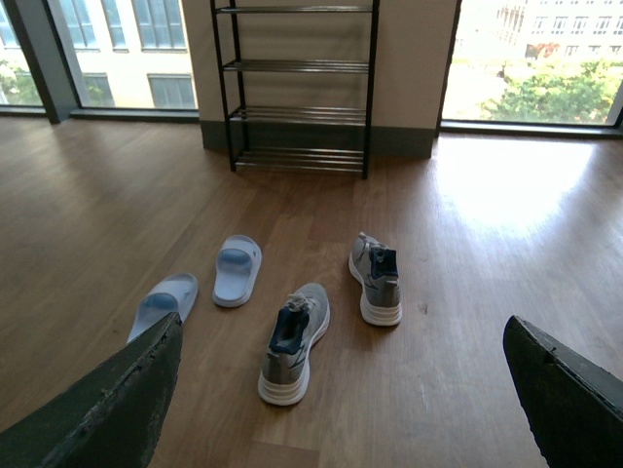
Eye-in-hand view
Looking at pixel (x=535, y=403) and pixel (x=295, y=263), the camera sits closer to pixel (x=535, y=403).
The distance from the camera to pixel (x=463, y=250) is 41.0 inches.
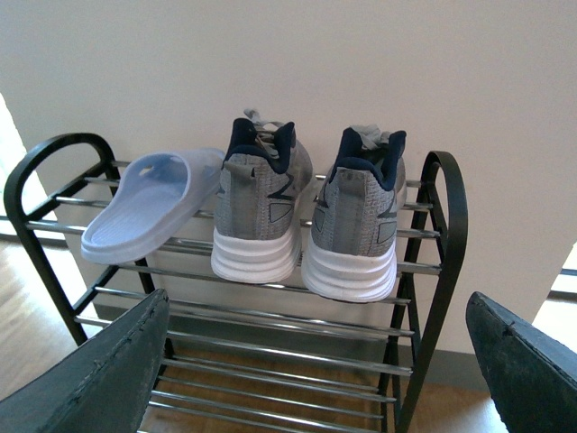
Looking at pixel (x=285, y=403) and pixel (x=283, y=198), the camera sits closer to pixel (x=283, y=198).
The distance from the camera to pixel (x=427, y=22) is 17.9 inches.
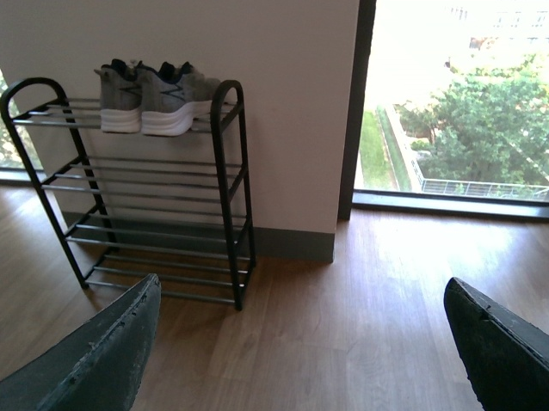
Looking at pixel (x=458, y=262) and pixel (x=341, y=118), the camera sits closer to pixel (x=341, y=118).
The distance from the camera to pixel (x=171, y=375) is 31.4 inches.
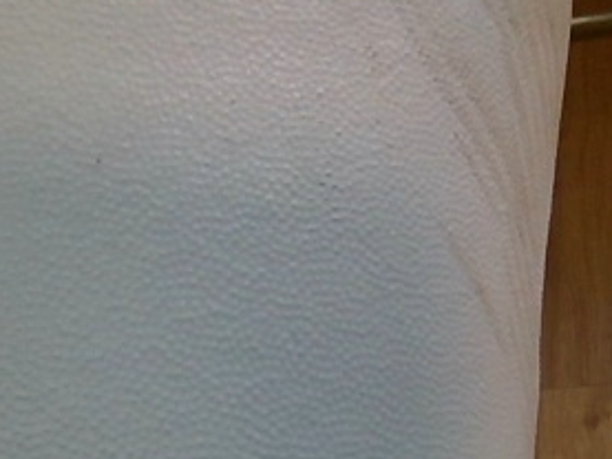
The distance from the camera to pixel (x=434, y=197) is 2.6 inches.
